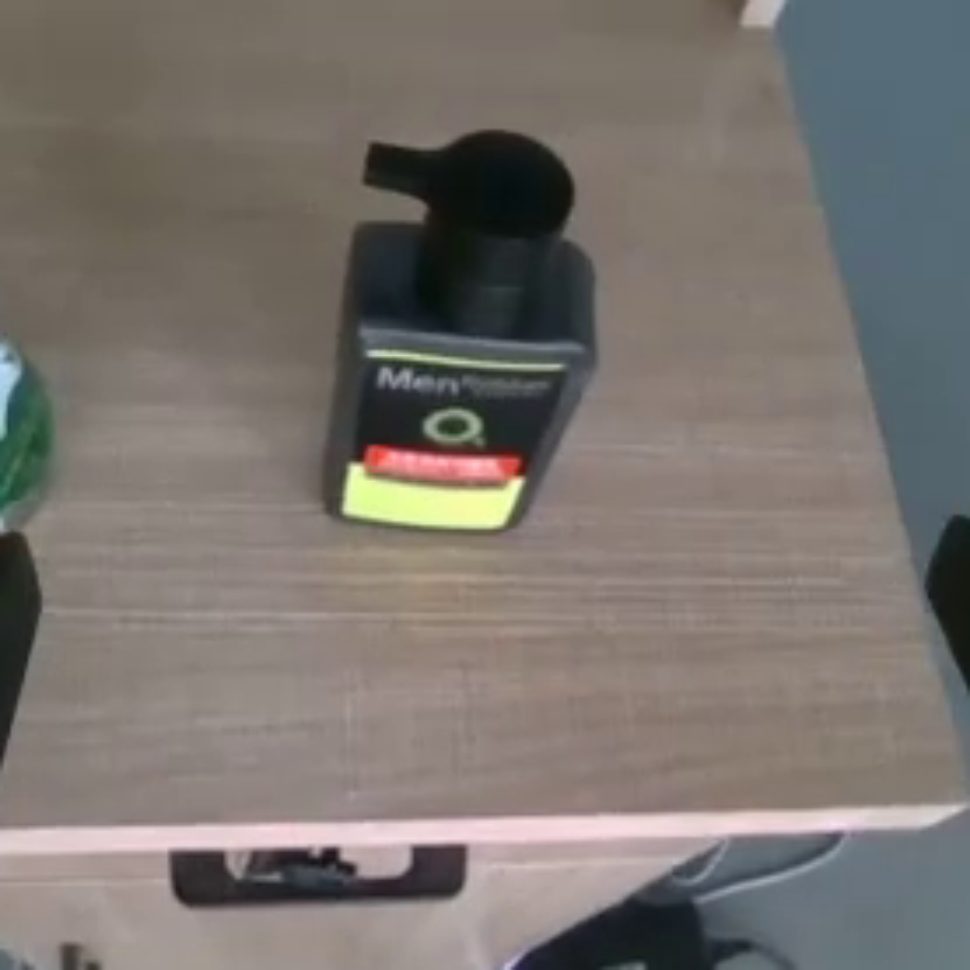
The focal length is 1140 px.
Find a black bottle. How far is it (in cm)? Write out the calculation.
Position in the image: (467, 330)
Edge pixels: (345, 317), (592, 345)
Span in pixels = √((592 - 345)² + (345 - 317)²) = 249 px
Actual span ≈ 6.4 cm
Distance = focal length × actual span / span in pixels = 1140 × 6.4 / 249 = 29.3 cm
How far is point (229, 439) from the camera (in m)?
0.379
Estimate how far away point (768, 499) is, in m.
0.399
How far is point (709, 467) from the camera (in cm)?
40.1
